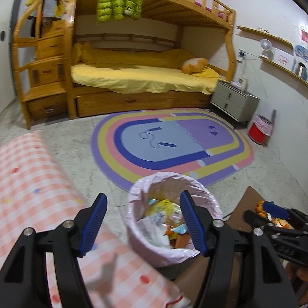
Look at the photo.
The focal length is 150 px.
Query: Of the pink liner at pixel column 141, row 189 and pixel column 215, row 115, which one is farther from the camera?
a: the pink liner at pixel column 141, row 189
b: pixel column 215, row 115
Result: b
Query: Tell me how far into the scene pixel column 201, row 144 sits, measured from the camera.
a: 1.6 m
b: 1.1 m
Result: b
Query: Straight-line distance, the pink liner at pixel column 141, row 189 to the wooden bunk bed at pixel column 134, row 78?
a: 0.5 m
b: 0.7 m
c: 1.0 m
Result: c
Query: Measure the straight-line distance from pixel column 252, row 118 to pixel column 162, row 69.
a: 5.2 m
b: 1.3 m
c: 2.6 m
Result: b
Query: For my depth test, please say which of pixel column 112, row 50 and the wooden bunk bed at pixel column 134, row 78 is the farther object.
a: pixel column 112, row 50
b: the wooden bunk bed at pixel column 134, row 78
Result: a
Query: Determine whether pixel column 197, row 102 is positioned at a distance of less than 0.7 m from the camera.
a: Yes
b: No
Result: b
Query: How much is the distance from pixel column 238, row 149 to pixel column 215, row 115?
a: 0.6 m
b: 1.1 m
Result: a
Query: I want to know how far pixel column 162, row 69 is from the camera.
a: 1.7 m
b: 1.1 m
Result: a
